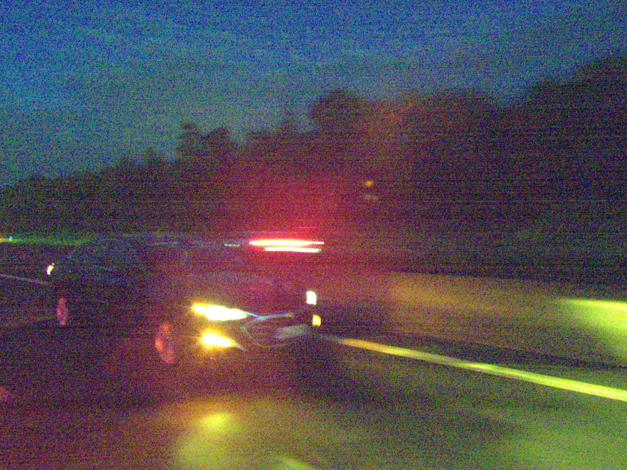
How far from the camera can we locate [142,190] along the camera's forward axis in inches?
2282

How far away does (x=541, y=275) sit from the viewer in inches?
235

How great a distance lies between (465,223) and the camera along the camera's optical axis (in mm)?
29588

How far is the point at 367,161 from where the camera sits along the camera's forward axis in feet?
107

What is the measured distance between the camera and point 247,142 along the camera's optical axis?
170 ft

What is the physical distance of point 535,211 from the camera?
26.5 metres

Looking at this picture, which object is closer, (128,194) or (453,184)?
(453,184)

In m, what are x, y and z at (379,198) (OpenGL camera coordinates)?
(4.96, 2.69, -33.35)

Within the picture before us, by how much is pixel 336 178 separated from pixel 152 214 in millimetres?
26047

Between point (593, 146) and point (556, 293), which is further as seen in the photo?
point (593, 146)

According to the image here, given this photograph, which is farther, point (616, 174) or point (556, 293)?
point (616, 174)

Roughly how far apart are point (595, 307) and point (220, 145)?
2105 inches

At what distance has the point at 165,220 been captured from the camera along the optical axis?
176 ft

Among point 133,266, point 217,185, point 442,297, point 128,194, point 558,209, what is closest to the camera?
point 442,297

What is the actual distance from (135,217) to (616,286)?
56.2 metres

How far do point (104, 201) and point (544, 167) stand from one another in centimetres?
5488

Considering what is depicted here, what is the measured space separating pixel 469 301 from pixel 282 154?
33.4 m

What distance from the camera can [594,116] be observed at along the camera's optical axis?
2775cm

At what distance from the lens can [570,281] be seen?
5.56 metres

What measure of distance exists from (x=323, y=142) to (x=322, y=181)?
692cm

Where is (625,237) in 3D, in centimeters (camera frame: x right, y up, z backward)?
(1587, -10, -2315)

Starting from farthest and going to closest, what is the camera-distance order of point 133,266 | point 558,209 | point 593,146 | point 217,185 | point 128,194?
point 128,194 → point 217,185 → point 593,146 → point 558,209 → point 133,266

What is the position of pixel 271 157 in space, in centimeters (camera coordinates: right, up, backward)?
(-428, 757, -4376)
